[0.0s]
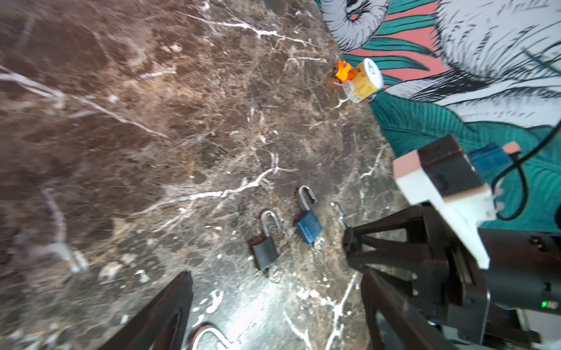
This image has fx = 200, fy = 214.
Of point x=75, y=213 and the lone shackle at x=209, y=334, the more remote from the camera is the lone shackle at x=209, y=334.
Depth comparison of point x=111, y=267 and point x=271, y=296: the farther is point x=271, y=296.
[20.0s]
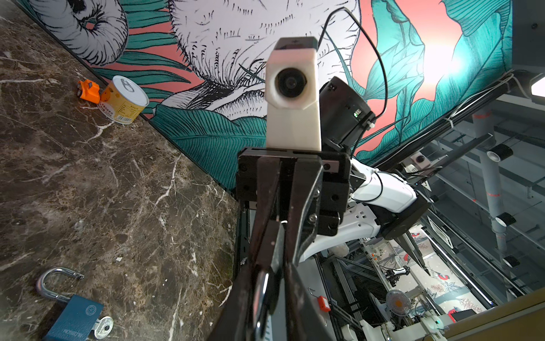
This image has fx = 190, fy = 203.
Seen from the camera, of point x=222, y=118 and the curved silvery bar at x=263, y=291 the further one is point x=222, y=118.
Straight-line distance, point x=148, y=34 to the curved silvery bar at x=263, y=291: 0.623 metres.
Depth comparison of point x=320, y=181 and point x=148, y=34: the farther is point x=148, y=34.
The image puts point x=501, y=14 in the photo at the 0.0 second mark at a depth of 0.395 metres.
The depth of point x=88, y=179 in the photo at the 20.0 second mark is 0.307 metres.
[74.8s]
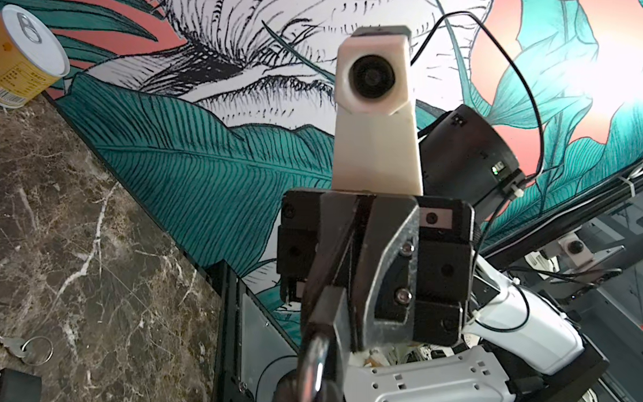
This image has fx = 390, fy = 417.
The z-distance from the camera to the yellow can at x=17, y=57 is 0.350 metres.
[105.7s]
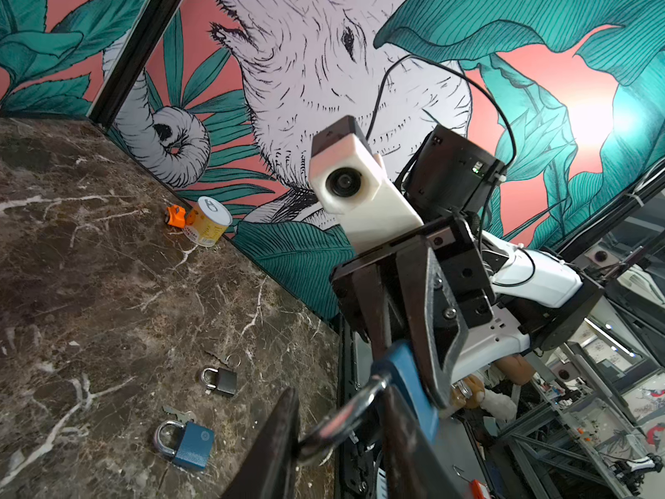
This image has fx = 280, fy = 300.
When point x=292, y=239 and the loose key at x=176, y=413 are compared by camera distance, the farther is point x=292, y=239.
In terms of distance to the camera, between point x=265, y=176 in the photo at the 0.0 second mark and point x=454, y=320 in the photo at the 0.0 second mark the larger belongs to point x=265, y=176 in the photo at the 0.0 second mark.
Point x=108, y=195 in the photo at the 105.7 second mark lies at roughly 0.483 metres from the camera.
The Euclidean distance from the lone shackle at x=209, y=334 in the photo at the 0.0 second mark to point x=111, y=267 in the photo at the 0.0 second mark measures 0.111 metres.
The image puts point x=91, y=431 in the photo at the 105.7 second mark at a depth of 0.274 metres.
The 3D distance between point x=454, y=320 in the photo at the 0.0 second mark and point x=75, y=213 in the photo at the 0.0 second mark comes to 0.325 metres.
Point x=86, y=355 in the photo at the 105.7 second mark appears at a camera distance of 0.311 metres.
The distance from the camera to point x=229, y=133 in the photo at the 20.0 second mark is 0.627 metres.
